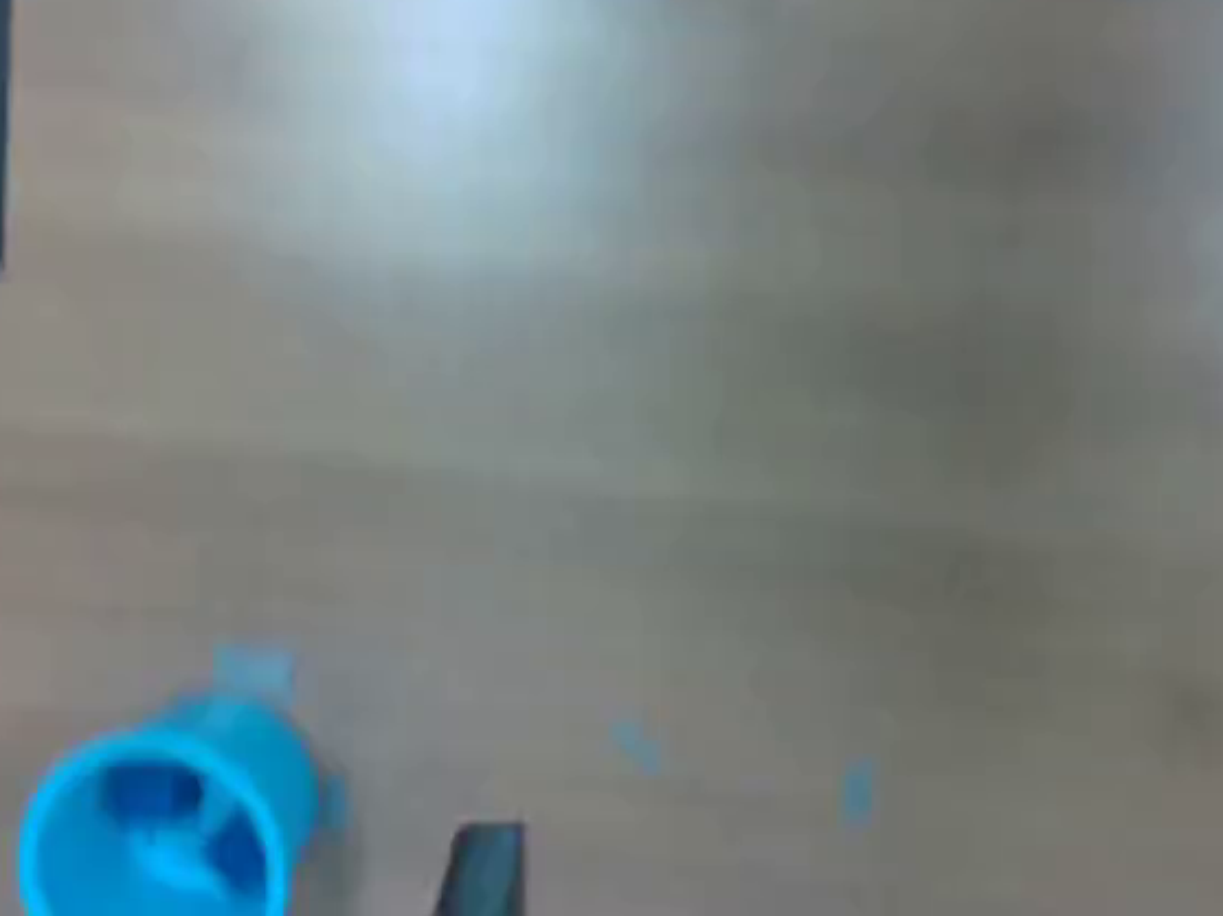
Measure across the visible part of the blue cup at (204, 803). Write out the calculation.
Real size ≈ 10.7 cm
Opposite edges: (31, 803), (319, 803)
Size in pixels = 319 − 31 = 288 px
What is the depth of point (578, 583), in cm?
54.6
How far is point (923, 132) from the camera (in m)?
0.515
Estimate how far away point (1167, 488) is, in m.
0.529
